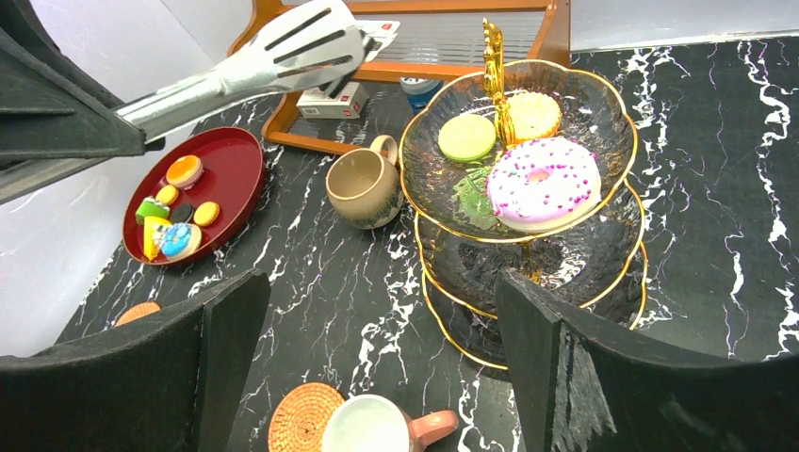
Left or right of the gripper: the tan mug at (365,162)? Left.
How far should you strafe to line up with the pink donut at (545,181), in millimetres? 96 mm right.
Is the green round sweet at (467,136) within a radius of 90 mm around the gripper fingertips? No.
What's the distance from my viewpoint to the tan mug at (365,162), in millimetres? 563 mm.
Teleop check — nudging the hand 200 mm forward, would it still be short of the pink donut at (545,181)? No.
